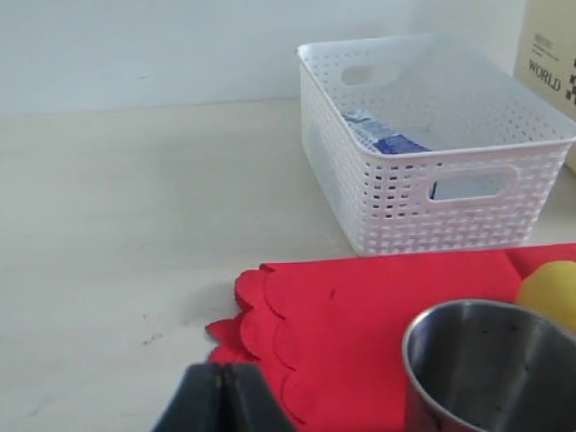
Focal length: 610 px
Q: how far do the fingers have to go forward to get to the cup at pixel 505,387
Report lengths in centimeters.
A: Estimated 14.6 cm.
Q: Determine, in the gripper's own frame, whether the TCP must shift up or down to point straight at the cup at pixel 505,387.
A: You'd move down.
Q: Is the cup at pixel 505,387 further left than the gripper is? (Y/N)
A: N
